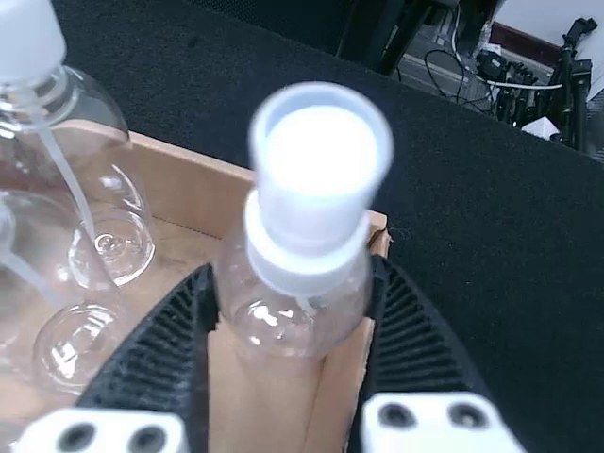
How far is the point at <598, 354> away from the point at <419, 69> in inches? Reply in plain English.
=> Going straight from the point at <598, 354> to the point at <419, 69> covers 48.5 inches.
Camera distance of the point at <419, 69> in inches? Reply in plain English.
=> The depth of the point at <419, 69> is 51.0 inches.
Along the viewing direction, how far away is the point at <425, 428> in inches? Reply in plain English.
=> By my estimate, the point at <425, 428> is 3.0 inches from the camera.
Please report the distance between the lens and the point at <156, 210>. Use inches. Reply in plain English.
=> The point at <156, 210> has a depth from the camera of 7.7 inches.
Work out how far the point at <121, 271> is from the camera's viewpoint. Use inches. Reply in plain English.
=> The distance from the camera to the point at <121, 271> is 7.3 inches.
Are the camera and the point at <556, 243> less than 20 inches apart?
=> yes
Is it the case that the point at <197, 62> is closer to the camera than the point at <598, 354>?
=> no
